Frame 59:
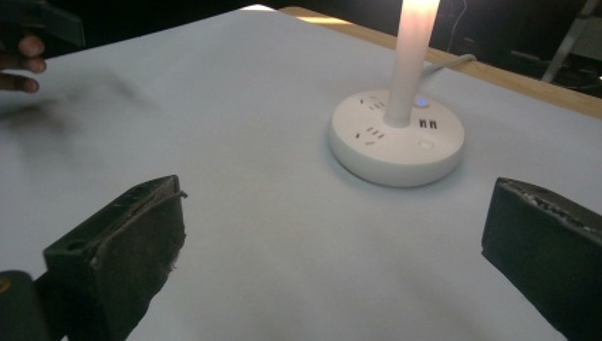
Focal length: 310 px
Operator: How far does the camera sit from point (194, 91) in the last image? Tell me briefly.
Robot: Its depth is about 37.6 cm.
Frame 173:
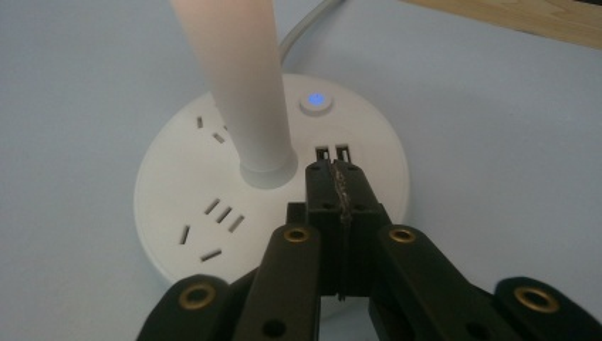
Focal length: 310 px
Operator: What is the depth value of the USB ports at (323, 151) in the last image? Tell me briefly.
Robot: 13.2 cm from the camera.
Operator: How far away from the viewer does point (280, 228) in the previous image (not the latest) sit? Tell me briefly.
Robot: Maybe 22.8 cm.
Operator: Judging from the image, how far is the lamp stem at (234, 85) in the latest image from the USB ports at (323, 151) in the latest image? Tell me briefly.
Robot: The distance is about 5.9 cm.
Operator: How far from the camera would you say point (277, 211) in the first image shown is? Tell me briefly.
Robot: Maybe 24.0 cm.
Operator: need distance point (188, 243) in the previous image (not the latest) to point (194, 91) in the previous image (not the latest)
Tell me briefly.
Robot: ~22.1 cm
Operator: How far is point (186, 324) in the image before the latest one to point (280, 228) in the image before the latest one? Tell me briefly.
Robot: Somewhere around 8.6 cm.
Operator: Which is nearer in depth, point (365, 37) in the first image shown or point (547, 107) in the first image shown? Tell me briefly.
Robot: Going with point (547, 107) in the first image shown.
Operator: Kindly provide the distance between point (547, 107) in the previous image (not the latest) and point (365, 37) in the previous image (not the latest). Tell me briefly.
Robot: I get 30.3 cm.
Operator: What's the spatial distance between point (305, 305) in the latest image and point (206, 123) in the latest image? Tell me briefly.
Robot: Around 11.3 cm, point to point.
